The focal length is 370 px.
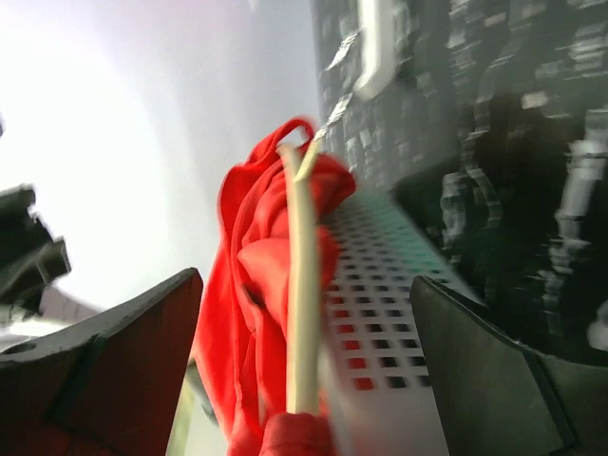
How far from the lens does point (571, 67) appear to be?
138 millimetres

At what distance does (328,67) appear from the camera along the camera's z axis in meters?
0.611

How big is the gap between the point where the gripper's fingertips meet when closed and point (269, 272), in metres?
0.059

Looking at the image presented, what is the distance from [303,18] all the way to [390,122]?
47.7cm

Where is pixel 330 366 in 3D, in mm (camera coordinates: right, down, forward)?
(9, 55, 153)

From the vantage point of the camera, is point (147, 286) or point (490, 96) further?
point (147, 286)

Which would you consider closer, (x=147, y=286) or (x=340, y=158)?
(x=340, y=158)

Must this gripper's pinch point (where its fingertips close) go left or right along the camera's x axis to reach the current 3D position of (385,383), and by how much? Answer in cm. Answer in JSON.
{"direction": "right", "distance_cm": 3.3}

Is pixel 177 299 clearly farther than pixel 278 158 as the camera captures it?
No

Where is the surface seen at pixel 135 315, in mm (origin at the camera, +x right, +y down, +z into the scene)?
(-45, 22, 97)

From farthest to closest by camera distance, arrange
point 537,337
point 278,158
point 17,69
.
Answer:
1. point 17,69
2. point 278,158
3. point 537,337

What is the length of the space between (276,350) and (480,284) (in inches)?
5.02

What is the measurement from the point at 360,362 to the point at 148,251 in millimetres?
847

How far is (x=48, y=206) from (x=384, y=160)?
0.786 meters

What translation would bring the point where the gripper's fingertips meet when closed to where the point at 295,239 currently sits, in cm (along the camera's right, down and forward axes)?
(-0.4, -1.6, 3.5)

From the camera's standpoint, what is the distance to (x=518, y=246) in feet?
0.605

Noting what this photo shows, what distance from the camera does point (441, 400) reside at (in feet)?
0.384

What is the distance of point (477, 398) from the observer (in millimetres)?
92

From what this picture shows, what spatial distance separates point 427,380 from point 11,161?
0.931m

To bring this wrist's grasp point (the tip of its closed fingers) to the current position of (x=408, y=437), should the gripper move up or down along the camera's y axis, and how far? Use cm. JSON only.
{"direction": "down", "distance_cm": 5.3}

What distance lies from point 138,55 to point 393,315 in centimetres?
73.7

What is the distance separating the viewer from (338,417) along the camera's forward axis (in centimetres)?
13.4

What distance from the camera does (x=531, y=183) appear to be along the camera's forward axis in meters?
0.168

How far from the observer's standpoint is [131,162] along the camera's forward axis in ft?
2.608

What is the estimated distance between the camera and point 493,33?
18.0cm

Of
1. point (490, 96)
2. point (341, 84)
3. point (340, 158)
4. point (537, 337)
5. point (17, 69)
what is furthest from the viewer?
point (17, 69)

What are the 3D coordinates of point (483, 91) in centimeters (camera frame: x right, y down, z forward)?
(9.3, -7.4, 19.5)
